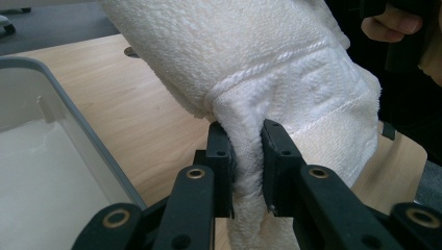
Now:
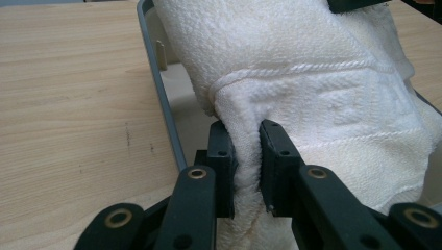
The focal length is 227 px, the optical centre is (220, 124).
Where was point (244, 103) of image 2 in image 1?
moved
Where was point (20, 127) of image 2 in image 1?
out of view
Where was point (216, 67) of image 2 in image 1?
moved
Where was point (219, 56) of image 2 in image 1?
moved
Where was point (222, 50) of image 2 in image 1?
moved
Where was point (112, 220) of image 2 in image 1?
on the gripper
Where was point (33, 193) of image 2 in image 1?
out of view
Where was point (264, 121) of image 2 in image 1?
moved
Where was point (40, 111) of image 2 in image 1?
out of view
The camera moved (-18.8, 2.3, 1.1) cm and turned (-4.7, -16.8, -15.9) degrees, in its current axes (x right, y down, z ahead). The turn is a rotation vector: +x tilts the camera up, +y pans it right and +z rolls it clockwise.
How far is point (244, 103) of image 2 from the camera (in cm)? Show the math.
Match in image 1: it moved, so can't triangulate
Estimated depth ≈ 9.4 cm
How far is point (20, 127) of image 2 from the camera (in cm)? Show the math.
Match in image 1: out of view, so can't triangulate
Estimated depth ≈ 21.7 cm
